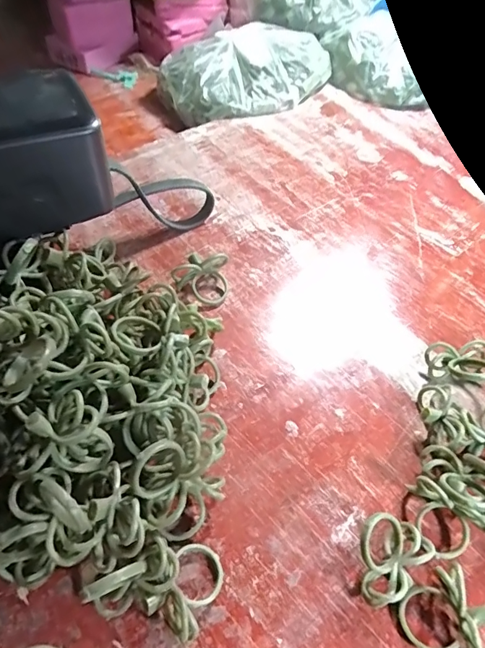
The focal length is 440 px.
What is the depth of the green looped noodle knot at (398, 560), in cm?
17.6
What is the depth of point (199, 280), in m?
0.24
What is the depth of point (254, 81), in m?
0.37
